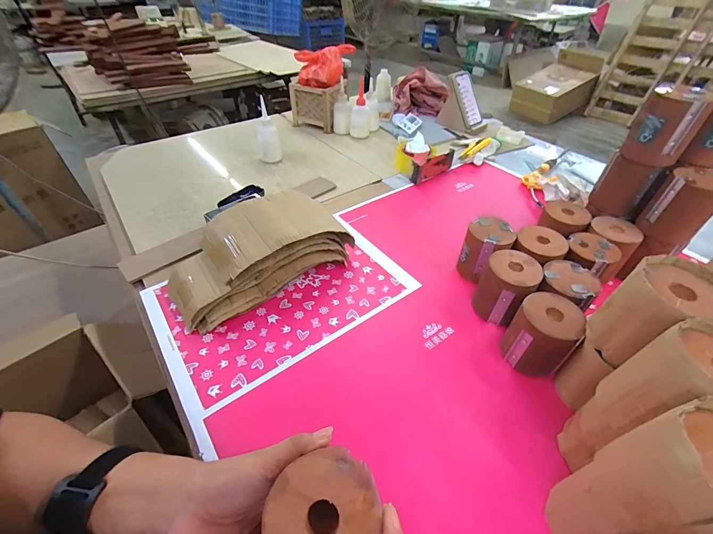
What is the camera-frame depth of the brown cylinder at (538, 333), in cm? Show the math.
Edge pixels: (564, 297), (520, 373)
Physical size parallel to the image plane ~ 12.5 cm
Size in pixels = sqrt((564 - 520)**2 + (373 - 297)**2) = 88 px
Focal length ~ 330 px
Depth = focal length * physical size / size in pixels = 330 * 12.5 / 88 = 46.9 cm
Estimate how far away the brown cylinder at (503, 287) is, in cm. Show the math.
Edge pixels: (525, 253), (485, 320)
Physical size parallel to the image plane ~ 12.8 cm
Size in pixels = sqrt((525 - 485)**2 + (320 - 253)**2) = 78 px
Depth = focal length * physical size / size in pixels = 330 * 12.8 / 78 = 54.2 cm
